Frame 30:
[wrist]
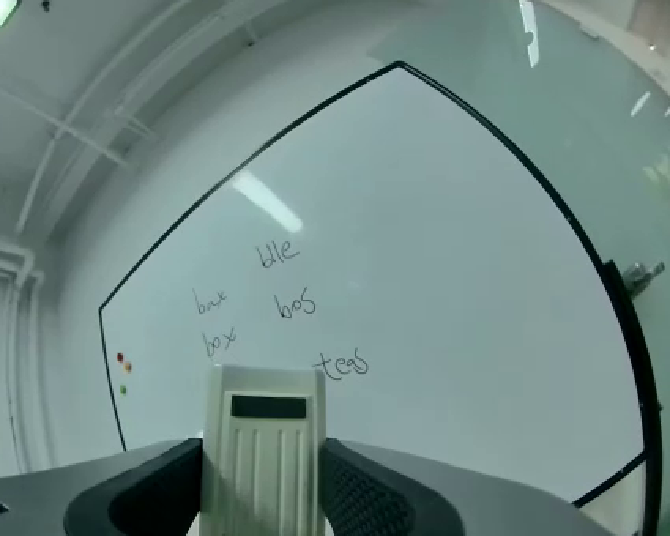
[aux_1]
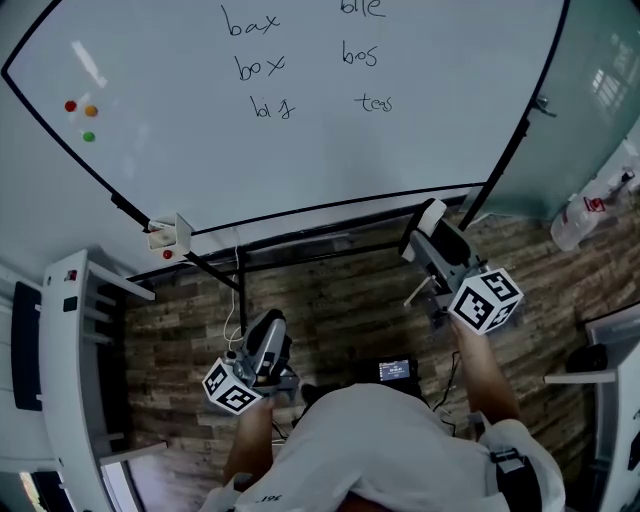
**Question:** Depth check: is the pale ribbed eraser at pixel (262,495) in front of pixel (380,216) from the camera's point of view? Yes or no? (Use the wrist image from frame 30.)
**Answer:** Yes

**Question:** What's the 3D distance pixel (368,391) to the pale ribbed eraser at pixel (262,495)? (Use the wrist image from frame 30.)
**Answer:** 11.8 in

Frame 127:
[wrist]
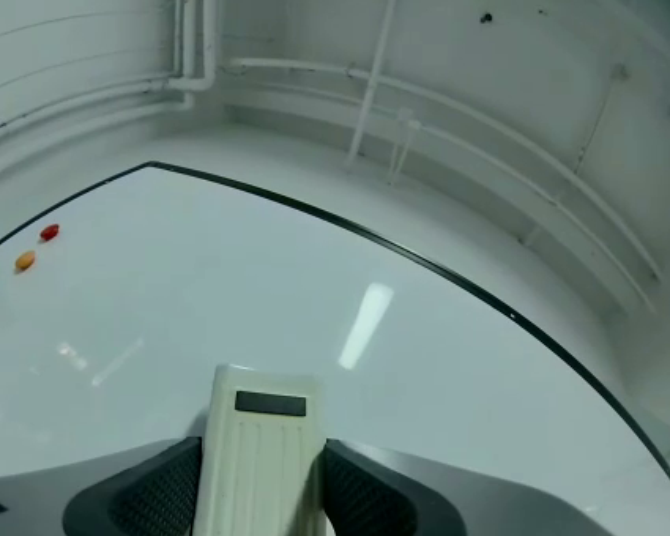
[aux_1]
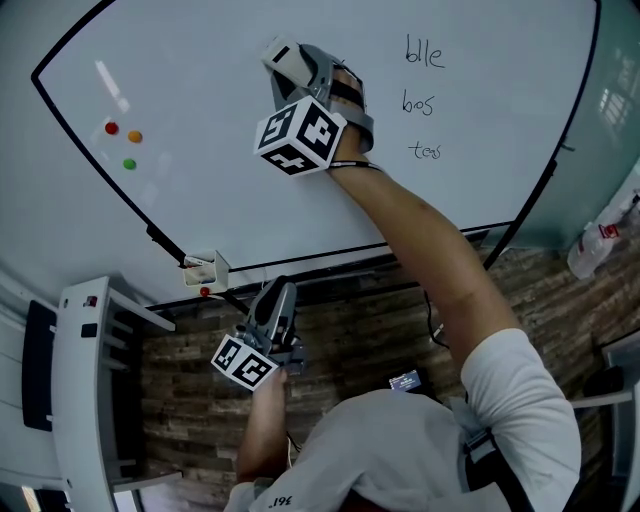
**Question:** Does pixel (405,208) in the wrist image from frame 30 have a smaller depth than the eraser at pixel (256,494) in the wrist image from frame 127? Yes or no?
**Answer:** No

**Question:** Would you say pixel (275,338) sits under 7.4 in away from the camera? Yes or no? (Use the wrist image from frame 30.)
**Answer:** No

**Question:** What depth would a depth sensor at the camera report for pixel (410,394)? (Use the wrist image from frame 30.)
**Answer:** 12.8 in

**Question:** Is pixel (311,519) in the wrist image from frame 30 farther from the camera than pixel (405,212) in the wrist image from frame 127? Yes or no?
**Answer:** No

